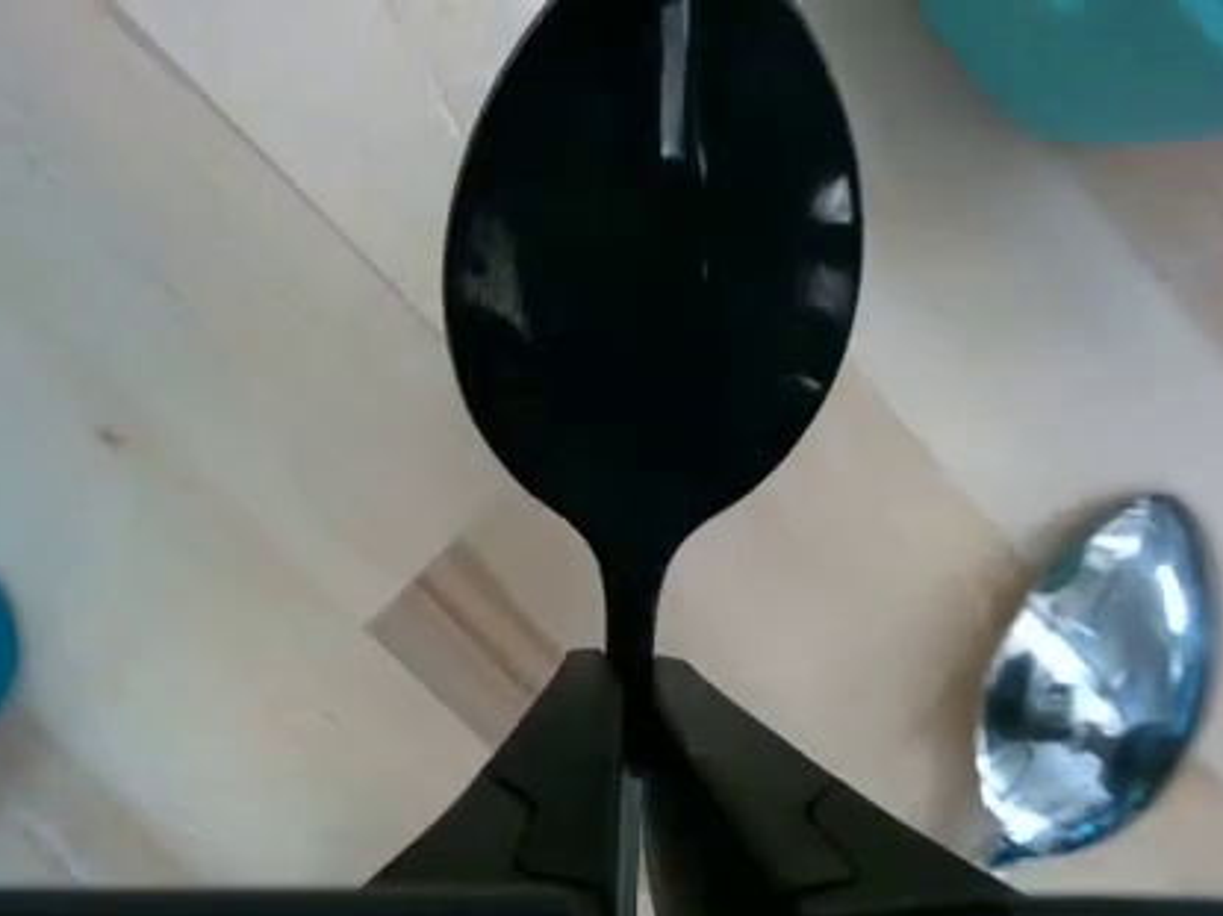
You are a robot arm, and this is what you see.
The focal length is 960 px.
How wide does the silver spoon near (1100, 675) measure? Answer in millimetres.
36mm, roughly.
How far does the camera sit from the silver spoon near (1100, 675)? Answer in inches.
About 6.2in from the camera.
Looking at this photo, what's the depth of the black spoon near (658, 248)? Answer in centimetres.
Somewhere near 9.1cm.
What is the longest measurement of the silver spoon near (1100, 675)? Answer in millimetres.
Roughly 59mm at its longest.
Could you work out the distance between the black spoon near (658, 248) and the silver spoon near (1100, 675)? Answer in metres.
I'd say 0.115m.
